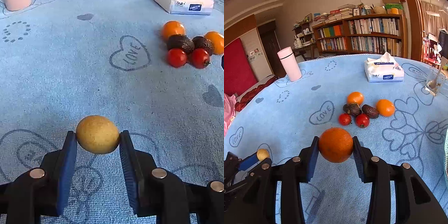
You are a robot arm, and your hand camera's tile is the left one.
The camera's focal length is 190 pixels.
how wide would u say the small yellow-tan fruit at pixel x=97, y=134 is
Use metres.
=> About 0.03 metres.
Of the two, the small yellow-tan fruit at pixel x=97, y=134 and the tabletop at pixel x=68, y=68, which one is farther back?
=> The tabletop.
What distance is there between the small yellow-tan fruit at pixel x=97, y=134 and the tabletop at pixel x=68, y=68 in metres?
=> About 0.14 metres.
